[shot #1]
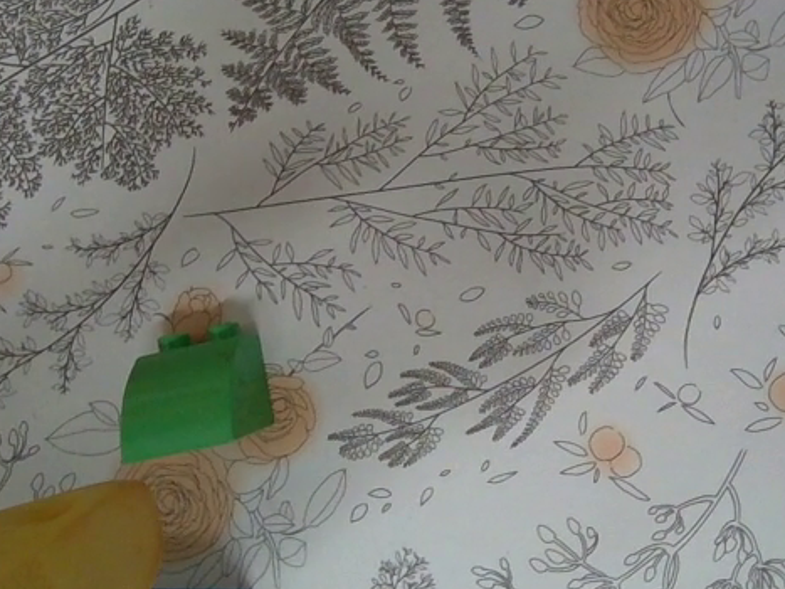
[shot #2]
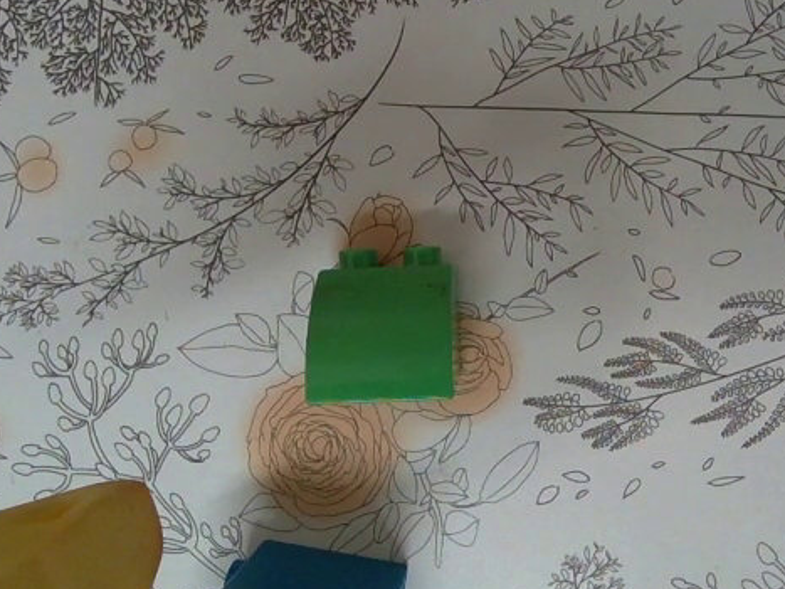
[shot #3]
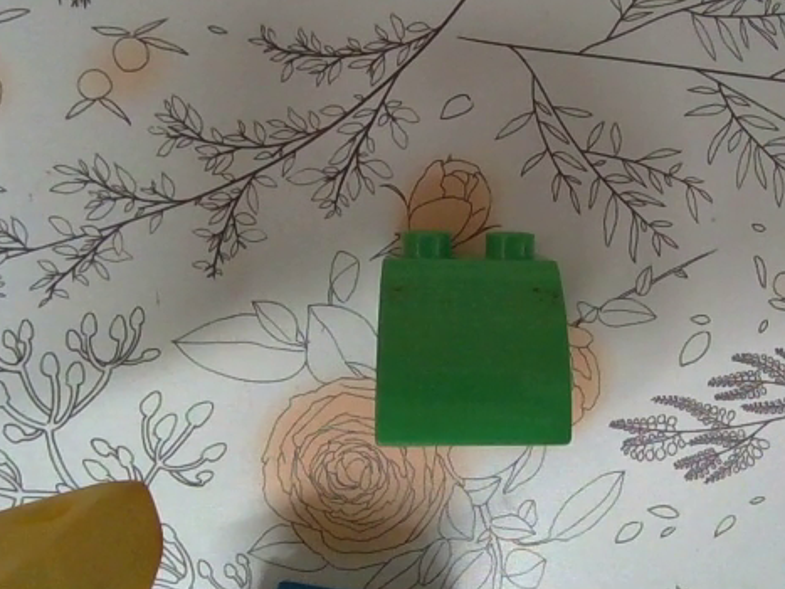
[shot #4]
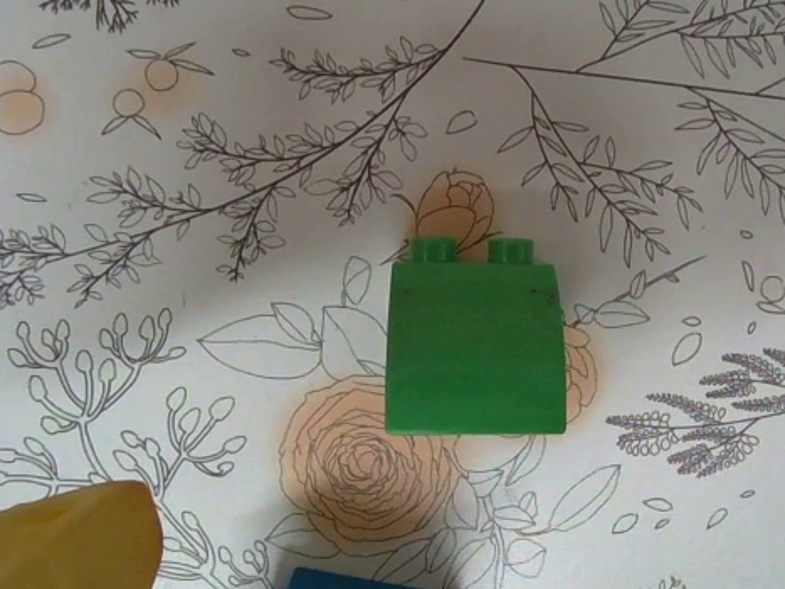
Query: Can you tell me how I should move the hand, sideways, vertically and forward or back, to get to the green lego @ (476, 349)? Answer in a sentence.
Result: I can touch the green lego @ (476, 349) with my fingertips by moving 1 millimeter left, 8 millimeters up and 29 millimeters forward.
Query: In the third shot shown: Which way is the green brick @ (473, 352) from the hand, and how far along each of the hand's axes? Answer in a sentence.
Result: The arm brings its fingertips to the green brick @ (473, 352) by translating the gripper 2 millimeters left, 13 millimeters up and 22 millimeters forward.
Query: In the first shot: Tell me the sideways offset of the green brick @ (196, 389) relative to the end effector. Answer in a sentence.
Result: The arm's lateral step to align the jaws with the green brick @ (196, 389) is 78 millimeters left.
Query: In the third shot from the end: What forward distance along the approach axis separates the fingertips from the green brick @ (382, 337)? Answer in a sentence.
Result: For the fingertips to be even with the green brick @ (382, 337), the arm must advance 52 millimeters.
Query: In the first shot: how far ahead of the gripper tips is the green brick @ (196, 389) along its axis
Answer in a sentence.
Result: The forward offset of the green brick @ (196, 389) from the gripper's fingertips along the approach axis is 80 millimeters.
